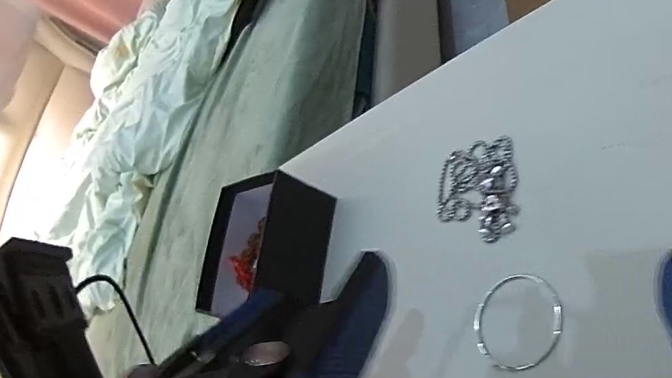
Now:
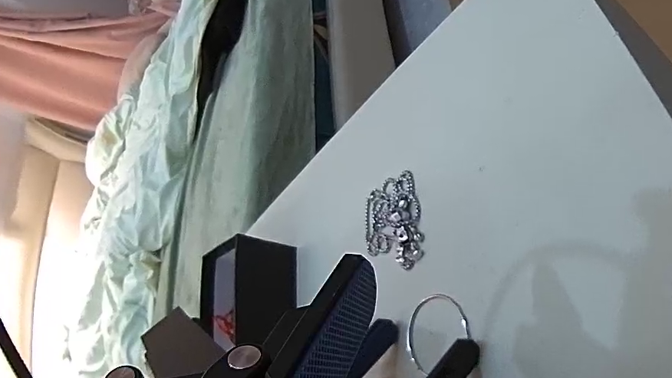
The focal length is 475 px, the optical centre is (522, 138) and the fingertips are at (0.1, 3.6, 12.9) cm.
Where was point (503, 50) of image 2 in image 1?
[639, 36]
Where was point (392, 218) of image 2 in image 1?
[482, 184]
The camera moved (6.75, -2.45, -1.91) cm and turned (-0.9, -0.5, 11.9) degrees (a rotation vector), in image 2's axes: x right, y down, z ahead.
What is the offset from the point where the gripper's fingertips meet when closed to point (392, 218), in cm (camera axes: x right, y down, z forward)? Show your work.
Same point in image 1: (482, 184)
Lens distortion: small
Without the rotation = (482, 184) rotated by (0.9, 0.5, -11.9) degrees = (496, 183)
Parallax in x = 496 − 392 = 104 px
Pixels from centre = 496 − 522 = -26 px
Depth = (focal length × move right − pixels from centre × move ahead) ÷ parallax = (475 × 6.75 − (-26) × (-1.91)) ÷ 104 = (3206.25 − 49.66) ÷ 104 = 3156.59 ÷ 104 = 30.4 cm
Right of the camera ≈ -8.6 cm
Down from the camera ≈ 5.3 cm
From the fingertips = (right, down, depth) − fingertips = (-8.6, 5.3, 30.4) − (0.1, 3.6, 12.9) = (-8.7, 1.7, 17.5) cm
Between the fingers? no
